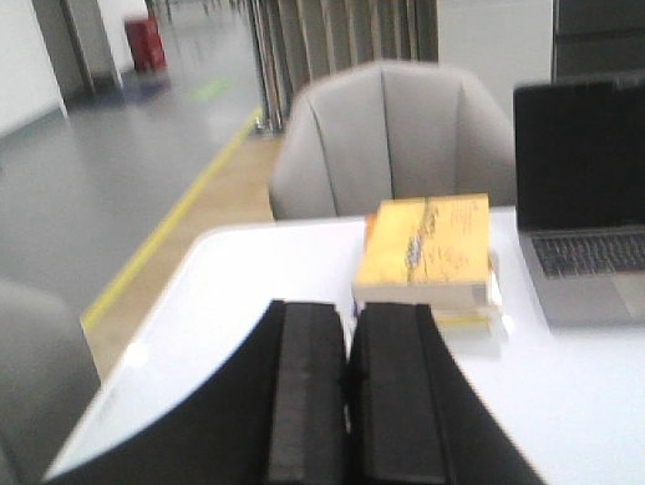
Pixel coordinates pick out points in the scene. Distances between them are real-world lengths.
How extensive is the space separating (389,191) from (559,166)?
1.537 feet

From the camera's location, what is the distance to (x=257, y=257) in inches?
35.00

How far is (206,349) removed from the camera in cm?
70.9

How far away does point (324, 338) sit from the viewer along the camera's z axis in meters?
0.101

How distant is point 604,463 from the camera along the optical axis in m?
0.509

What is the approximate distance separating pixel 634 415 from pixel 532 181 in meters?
0.350

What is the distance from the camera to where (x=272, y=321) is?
0.107 metres

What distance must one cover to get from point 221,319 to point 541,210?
446 mm

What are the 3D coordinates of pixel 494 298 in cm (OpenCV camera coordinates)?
(18.9, 6.1, 66.6)

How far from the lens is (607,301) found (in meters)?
0.675

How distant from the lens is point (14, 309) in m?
0.773

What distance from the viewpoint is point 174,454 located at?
72mm

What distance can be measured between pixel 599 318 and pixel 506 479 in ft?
2.117

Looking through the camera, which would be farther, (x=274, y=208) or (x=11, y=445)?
(x=274, y=208)

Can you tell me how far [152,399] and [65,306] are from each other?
0.271 m

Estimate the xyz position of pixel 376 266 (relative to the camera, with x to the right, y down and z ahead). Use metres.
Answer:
(0.062, 0.027, 0.703)

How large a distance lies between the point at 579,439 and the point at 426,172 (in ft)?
2.397

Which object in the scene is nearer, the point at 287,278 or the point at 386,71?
the point at 287,278

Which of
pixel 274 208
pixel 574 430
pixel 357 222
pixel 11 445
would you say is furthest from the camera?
pixel 274 208

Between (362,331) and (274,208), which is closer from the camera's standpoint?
(362,331)

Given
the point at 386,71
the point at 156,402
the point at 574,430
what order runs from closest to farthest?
the point at 574,430 → the point at 156,402 → the point at 386,71

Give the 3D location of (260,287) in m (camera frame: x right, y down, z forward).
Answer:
(-0.081, 0.059, 0.812)

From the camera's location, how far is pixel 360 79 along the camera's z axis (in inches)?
47.15
